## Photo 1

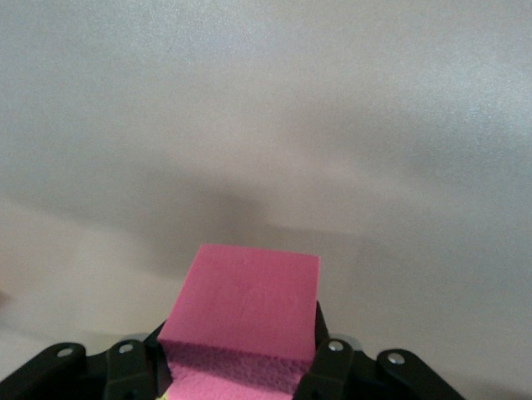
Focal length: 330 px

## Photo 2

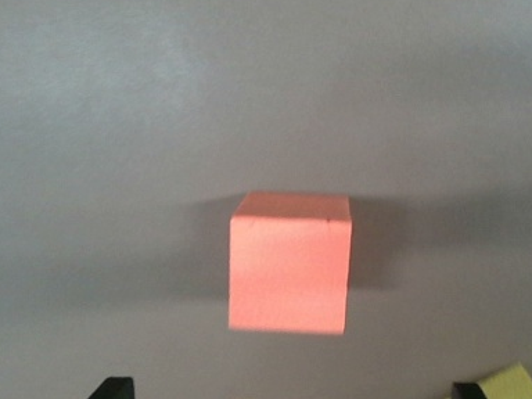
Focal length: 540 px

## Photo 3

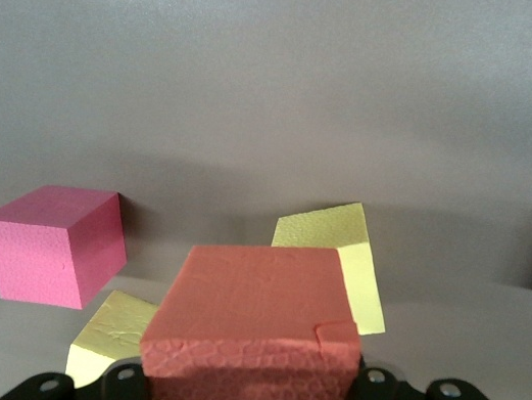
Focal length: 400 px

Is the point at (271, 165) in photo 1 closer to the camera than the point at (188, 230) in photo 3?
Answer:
yes
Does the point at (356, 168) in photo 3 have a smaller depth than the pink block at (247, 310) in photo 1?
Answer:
no
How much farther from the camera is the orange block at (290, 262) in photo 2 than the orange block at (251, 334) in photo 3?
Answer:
16.1 cm
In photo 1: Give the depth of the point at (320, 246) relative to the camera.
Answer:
around 22.0 cm
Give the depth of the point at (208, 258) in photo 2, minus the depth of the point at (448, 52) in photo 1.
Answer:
16.9 cm
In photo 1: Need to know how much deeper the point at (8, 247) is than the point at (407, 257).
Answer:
around 3.9 cm
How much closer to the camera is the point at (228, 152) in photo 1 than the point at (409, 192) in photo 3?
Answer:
5.9 cm
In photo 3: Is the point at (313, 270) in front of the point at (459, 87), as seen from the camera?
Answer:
yes
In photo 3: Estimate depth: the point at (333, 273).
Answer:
around 14.0 cm
